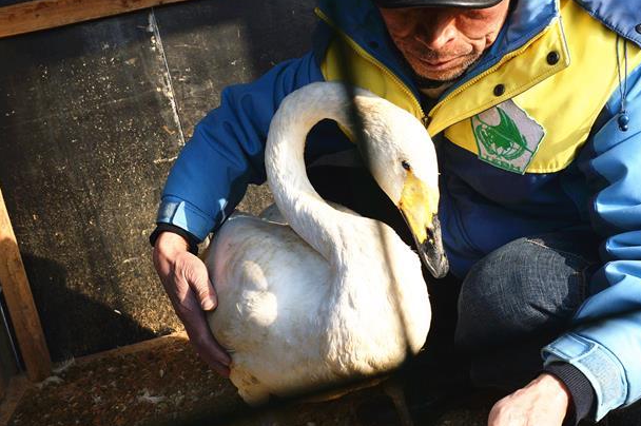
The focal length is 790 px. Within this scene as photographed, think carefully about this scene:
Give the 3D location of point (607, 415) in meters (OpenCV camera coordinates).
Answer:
(0.66, 0.47, 1.81)

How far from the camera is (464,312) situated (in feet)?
6.19

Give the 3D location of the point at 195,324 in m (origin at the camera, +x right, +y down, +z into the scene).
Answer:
(-0.32, 0.28, 1.99)

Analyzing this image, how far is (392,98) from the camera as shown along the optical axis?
189 centimetres

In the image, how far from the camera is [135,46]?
9.42ft

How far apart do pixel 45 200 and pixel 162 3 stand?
0.85 meters

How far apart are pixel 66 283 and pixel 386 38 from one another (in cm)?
179

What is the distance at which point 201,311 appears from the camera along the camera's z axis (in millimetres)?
2007

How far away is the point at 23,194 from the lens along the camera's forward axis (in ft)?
9.68

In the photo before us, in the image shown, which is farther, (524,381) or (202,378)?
(202,378)

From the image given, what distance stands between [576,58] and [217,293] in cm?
100

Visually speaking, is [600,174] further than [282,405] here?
Yes

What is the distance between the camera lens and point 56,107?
288 cm

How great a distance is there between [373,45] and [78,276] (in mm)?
1717

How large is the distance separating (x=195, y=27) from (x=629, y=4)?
168 cm

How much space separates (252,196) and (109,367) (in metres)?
0.85

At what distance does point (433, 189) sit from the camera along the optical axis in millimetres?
1814

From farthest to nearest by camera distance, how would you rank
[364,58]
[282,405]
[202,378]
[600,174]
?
[202,378]
[364,58]
[600,174]
[282,405]

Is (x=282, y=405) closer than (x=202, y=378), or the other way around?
(x=282, y=405)

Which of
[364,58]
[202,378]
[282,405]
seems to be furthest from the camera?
[202,378]

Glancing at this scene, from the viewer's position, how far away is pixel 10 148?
2.90 meters

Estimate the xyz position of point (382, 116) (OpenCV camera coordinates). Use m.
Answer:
(0.14, -0.22, 1.82)

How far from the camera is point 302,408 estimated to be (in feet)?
7.75
